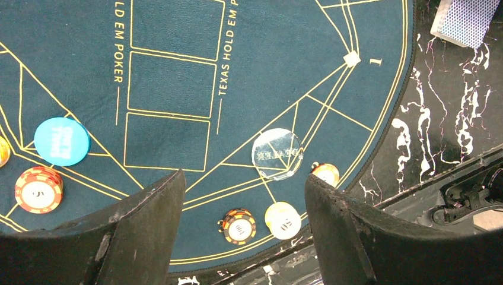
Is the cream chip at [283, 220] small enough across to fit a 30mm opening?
Nope.
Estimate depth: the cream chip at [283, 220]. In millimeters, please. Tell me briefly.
317mm from the camera.
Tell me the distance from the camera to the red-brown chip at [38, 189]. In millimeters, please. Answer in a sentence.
The depth is 252mm.
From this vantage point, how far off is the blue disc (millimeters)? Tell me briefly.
256mm, roughly.
